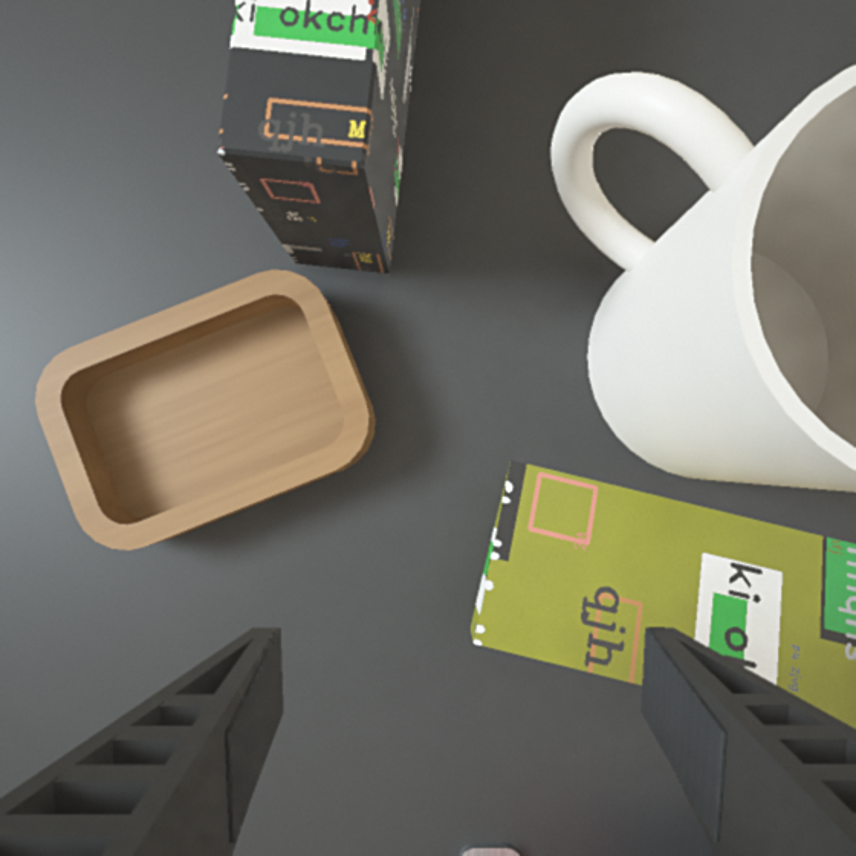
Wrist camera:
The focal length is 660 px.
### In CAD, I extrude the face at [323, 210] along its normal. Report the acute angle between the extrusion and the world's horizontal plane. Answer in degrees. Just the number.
0

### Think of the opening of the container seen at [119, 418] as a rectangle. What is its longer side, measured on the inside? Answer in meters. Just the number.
0.073

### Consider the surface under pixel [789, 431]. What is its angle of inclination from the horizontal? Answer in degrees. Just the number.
90

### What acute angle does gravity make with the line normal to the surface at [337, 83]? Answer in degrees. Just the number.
0

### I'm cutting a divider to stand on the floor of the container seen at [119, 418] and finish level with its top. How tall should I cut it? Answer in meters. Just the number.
0.014

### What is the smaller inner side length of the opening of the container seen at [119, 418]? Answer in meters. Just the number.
0.046

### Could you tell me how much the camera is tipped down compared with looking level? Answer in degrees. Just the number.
87

